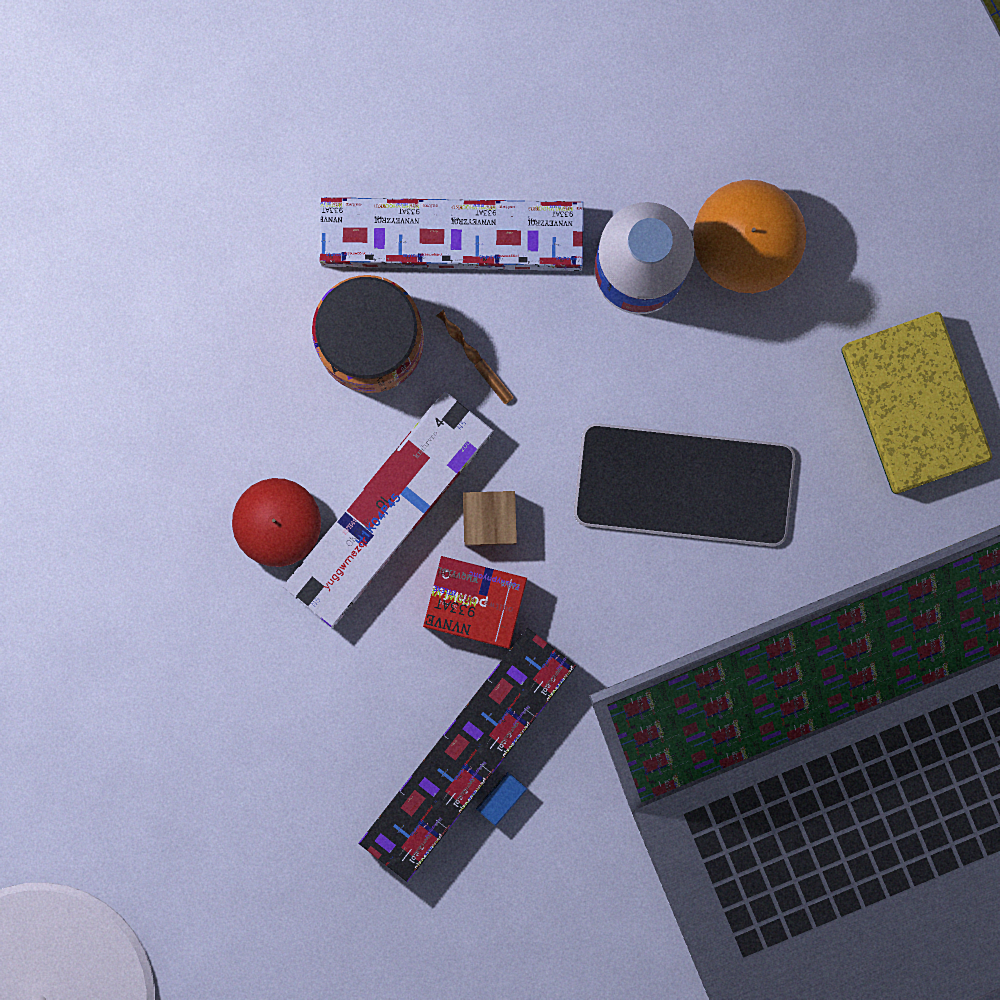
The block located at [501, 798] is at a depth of 2.76 m.
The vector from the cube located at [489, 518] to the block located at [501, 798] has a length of 0.20 m.
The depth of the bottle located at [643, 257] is 2.61 m.
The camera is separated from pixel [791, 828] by 2.77 m.
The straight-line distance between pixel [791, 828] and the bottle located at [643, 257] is 0.45 m.
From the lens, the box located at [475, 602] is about 2.75 m away.
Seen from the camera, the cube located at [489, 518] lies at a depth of 2.76 m.
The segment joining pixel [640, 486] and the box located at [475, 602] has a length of 0.15 m.
